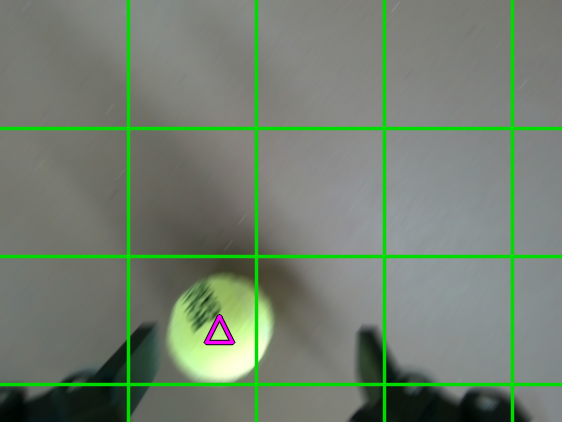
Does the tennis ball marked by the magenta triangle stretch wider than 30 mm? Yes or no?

Yes.

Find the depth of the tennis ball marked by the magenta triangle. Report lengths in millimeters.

Around 199 mm.

